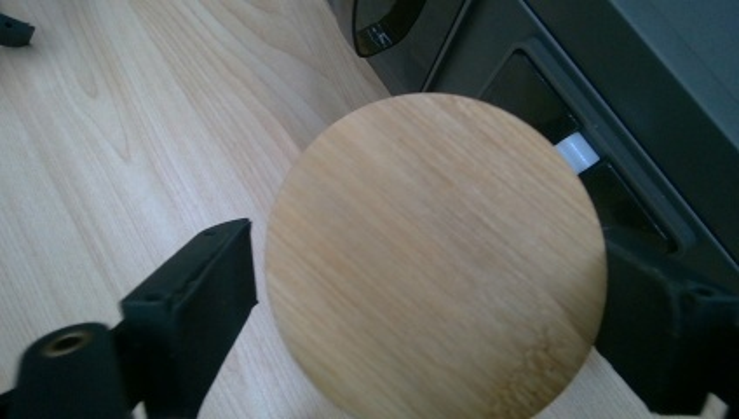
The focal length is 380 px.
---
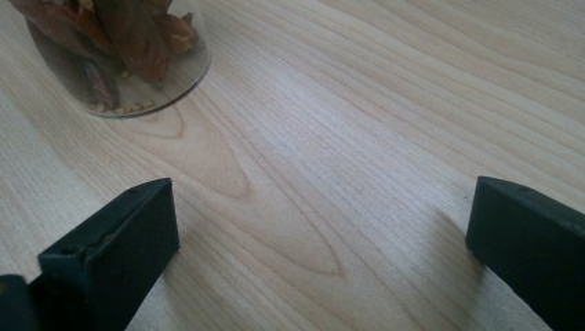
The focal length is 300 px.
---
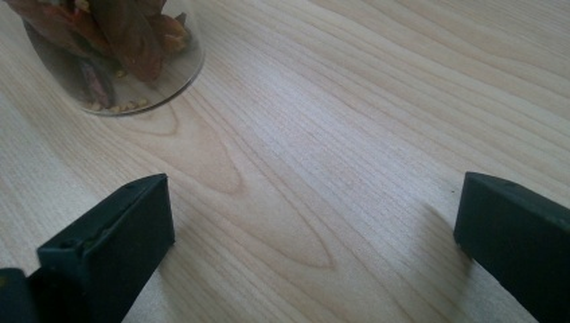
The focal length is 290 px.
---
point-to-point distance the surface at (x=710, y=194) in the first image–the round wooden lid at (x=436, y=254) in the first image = 8.6 cm
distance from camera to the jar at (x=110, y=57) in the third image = 9.9 cm
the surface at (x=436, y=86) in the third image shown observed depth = 12.3 cm
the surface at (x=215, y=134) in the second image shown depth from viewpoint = 11.4 cm
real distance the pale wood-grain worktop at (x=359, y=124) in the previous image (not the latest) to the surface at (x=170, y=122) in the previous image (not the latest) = 7.3 cm
